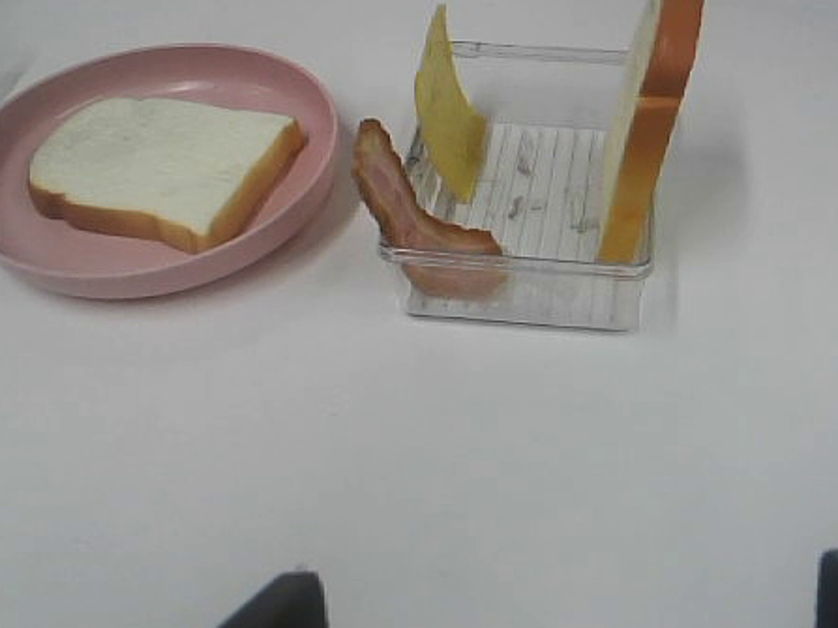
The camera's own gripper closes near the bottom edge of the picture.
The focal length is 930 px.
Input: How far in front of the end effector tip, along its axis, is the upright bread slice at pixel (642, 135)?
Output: 34.0 centimeters
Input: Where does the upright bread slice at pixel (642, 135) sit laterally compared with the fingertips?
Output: 4.5 centimeters right
